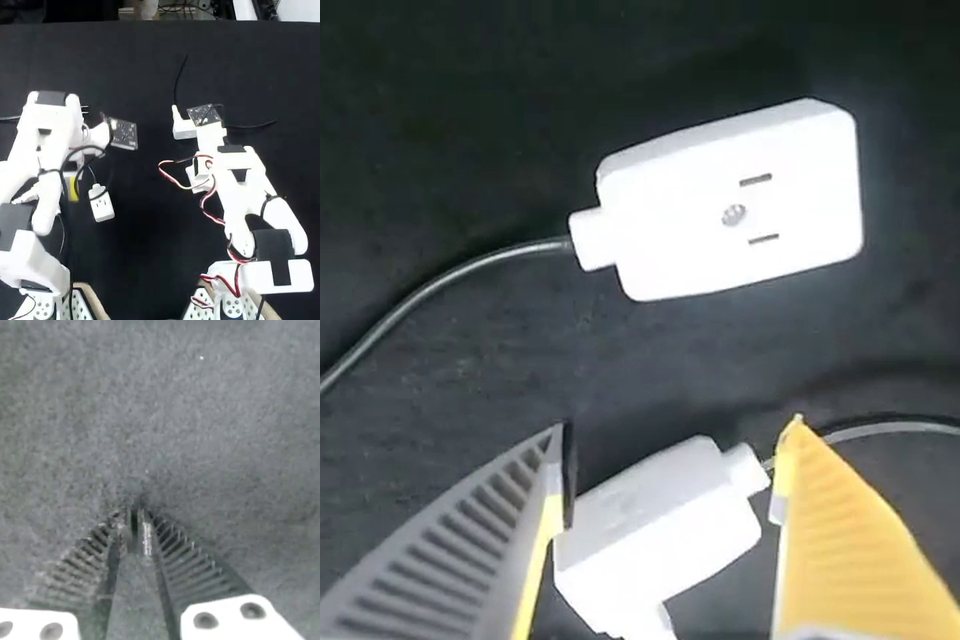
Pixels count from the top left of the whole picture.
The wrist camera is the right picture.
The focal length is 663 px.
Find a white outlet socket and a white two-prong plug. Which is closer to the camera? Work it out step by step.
White outlet socket: pixel (732, 205), depth: about 12.8 cm
White two-prong plug: pixel (658, 529), depth: about 16.3 cm
Comparison: 12.8 < 16.3
Closer: white outlet socket
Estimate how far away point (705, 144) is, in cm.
12.3
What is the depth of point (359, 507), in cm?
18.2
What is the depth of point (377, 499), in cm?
18.1
